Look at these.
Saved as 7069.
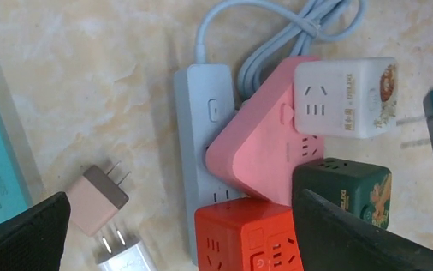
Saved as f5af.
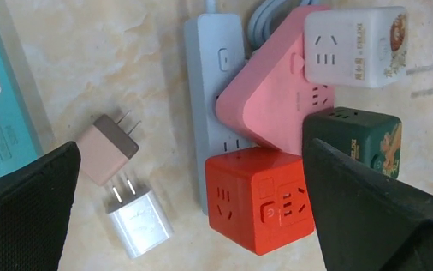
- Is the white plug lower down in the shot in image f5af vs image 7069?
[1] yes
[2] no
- [2]
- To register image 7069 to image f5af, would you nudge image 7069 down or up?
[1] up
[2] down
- [1]
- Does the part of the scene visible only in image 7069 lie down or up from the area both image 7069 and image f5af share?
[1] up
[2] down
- [1]
